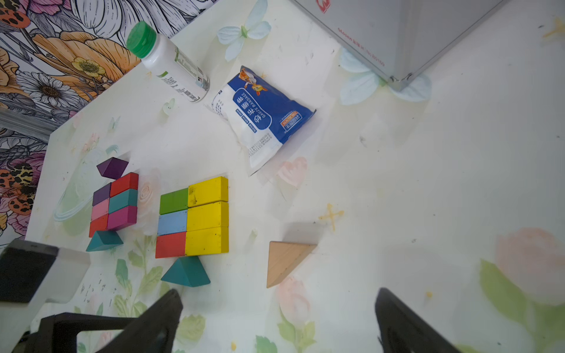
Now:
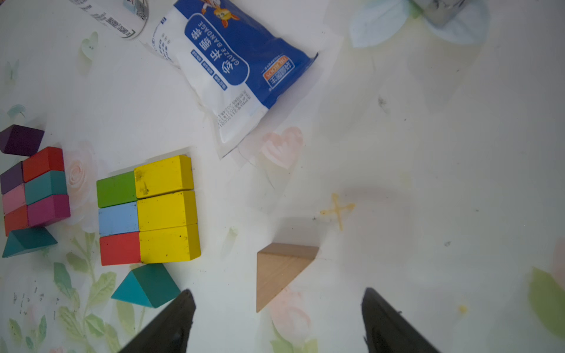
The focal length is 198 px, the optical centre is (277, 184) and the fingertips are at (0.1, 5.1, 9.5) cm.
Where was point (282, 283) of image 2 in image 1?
[287, 263]
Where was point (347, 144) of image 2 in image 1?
[338, 168]
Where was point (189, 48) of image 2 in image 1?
[234, 108]
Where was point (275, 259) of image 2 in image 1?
[282, 245]
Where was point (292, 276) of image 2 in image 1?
[295, 260]
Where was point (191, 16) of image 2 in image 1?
[237, 90]
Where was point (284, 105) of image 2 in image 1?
[294, 142]
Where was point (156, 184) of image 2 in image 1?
[203, 197]
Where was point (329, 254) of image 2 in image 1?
[325, 250]
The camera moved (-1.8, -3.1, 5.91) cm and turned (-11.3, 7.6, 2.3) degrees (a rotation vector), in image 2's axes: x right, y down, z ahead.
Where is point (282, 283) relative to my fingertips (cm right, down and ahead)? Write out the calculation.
In image 1: (287, 263)
Lens distortion: small
Without the rotation = (287, 263) rotated by (11.3, -7.6, -2.3) degrees = (263, 221)
Parallax in y = 221 - 283 = -62 px
Pixels from centre = 221 - 184 = 37 px
Depth = (focal length × move down - pixels from centre × move ahead) / parallax = (198 × (-3.1) - 37 × 5.91) / (-62) = (-613.8 - 218.67) / (-62) = -832.47 / (-62) = 13.4 cm
Right of the camera ≈ 0.4 cm
Down from the camera ≈ 6.3 cm
Offset = (right, down, depth) - fingertips = (0.4, 6.3, 13.4) - (0.1, 5.1, 9.5) = (0.3, 1.2, 3.9) cm
Between the fingers? no
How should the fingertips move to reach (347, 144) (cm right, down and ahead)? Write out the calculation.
In image 1: (338, 168)
Lens distortion: small
Without the rotation = (338, 168) rotated by (11.3, -7.6, -2.3) degrees = (310, 127)
Parallax in x = 310 - 347 = -37 px
Pixels from centre = 310 - 277 = 33 px
Depth = (focal length × move right - pixels from centre × move ahead) / parallax = (198 × (-1.8) - 33 × 5.91) / (-37) = (-356.4 - 195.03) / (-37) = -551.43 / (-37) = 14.9 cm
Right of the camera ≈ 5.3 cm
Down from the camera ≈ -2.8 cm
Offset = (right, down, depth) - fingertips = (5.3, -2.8, 14.9) - (0.1, 5.1, 9.5) = (5.2, -7.9, 5.4) cm
Between the fingers? no
